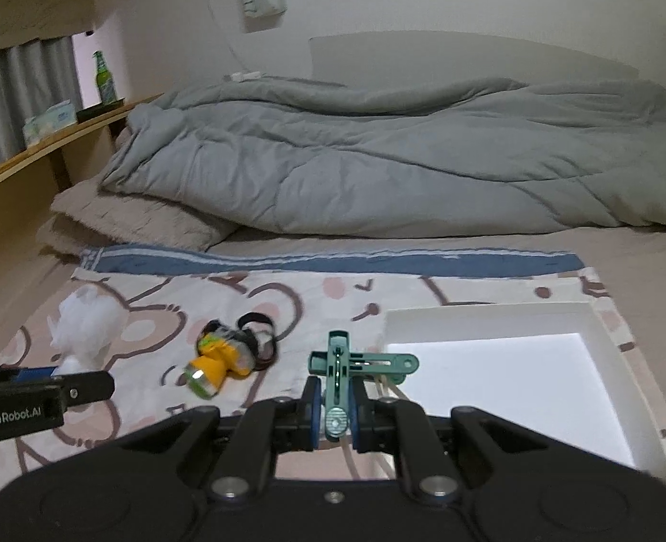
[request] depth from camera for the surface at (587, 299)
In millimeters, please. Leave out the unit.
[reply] 414
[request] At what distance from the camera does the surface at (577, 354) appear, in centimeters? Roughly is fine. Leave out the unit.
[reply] 37
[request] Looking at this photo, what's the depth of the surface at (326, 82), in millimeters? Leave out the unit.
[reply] 1023
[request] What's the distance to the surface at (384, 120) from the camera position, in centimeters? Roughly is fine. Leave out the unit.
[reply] 81
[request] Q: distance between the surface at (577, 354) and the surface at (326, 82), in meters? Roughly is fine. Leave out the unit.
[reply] 1.02
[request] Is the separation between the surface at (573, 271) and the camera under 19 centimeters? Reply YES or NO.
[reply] NO
